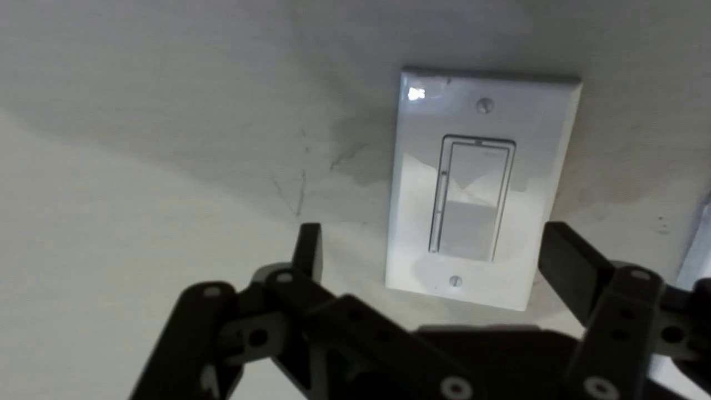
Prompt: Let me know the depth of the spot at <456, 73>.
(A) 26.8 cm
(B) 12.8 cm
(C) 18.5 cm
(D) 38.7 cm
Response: C

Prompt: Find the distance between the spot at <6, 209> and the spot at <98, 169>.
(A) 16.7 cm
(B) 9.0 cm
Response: B

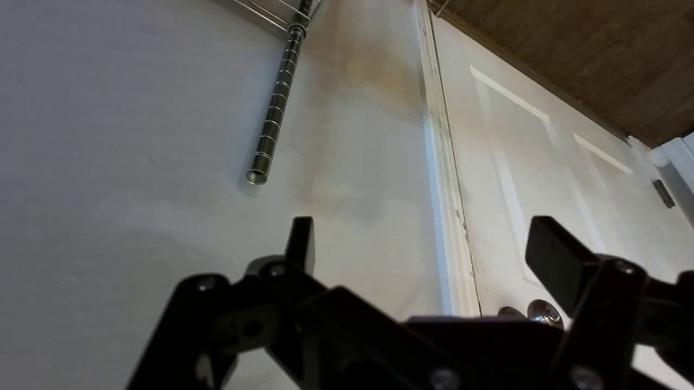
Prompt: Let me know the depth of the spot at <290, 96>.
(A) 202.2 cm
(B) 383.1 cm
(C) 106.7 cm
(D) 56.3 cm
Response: D

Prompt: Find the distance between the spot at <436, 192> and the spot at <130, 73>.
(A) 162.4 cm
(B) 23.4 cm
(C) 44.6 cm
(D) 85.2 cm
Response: C

